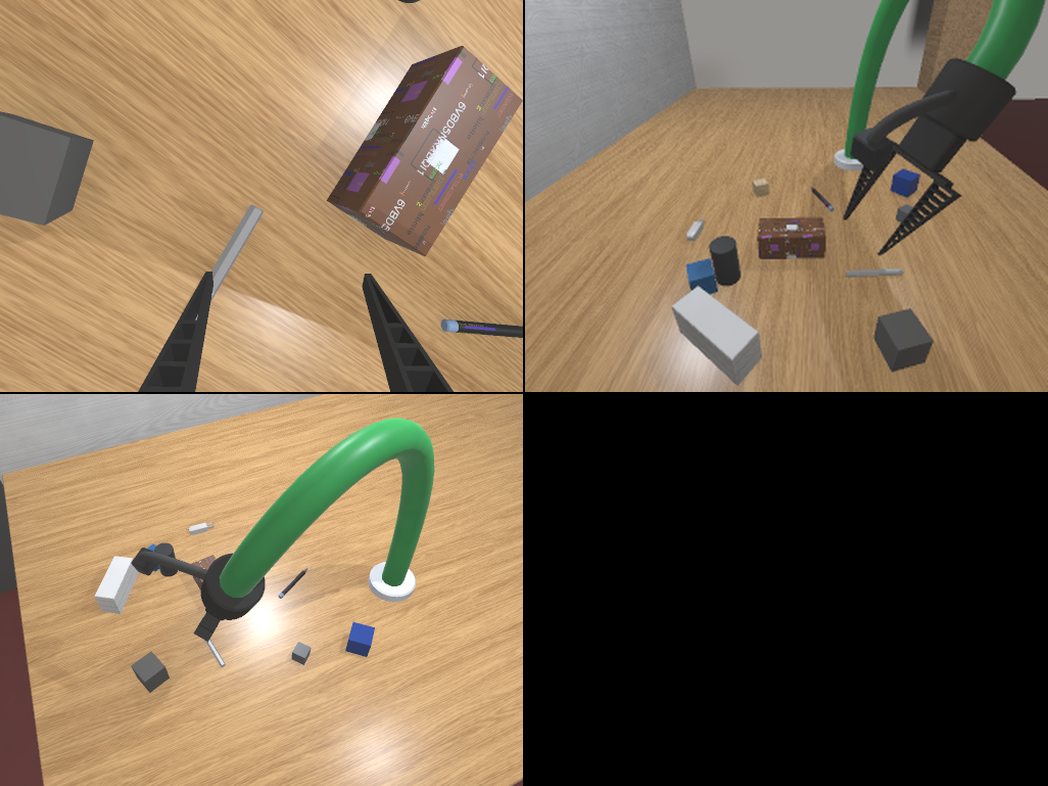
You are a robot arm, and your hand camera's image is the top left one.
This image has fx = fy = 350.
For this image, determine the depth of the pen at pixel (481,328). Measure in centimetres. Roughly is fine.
Around 26 cm.
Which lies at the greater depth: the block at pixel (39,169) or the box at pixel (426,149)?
The box, I'd say.
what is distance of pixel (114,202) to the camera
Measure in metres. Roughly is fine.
Somewhere near 0.20 m.
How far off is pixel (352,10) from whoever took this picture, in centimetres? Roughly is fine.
Somewhere near 22 cm.
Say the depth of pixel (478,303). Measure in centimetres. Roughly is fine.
Its depth is about 26 cm.
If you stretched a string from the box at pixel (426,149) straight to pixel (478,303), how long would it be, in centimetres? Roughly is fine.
Just about 15 cm.
